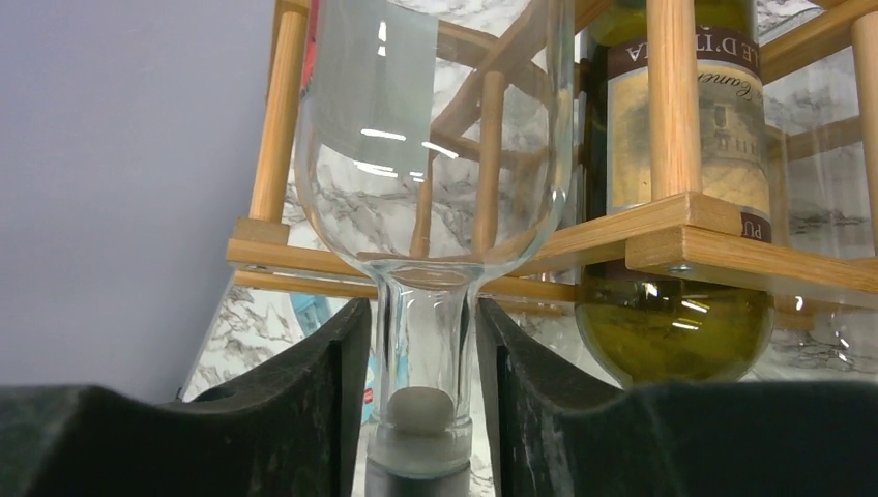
### Should you shift left or right to be lined up with the rack at pixel x=673, y=233?
right

### Estimate the straight-line distance from the gripper tips to the bottle at pixel x=425, y=342. Use meters.
0.022

